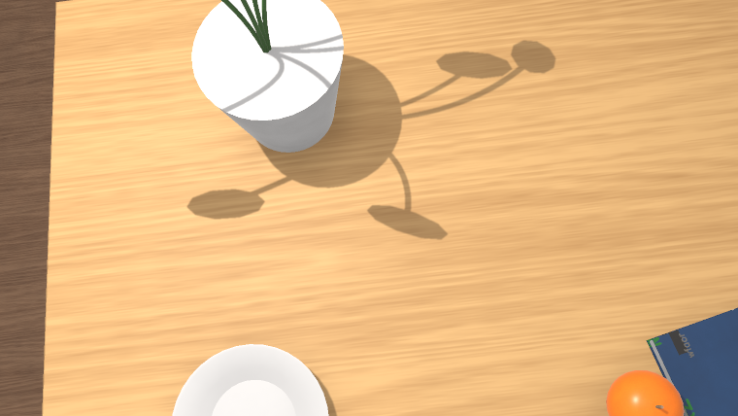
what depth is the plate at (x=251, y=411) at
Roughly is fine. Write numbers in words. Answer: fifty-eight centimetres
what depth is the spot at pixel (x=55, y=138) at
Roughly is fine. Write numbers in words. Answer: sixty-eight centimetres
what depth is the spot at pixel (x=127, y=297) at
Roughly is fine. Write numbers in words. Answer: sixty-two centimetres
what depth is the spot at pixel (x=137, y=89) at
Roughly is fine. Write numbers in words. Answer: sixty-nine centimetres
what depth is the spot at pixel (x=103, y=195) at
Roughly is fine. Write numbers in words. Answer: sixty-five centimetres
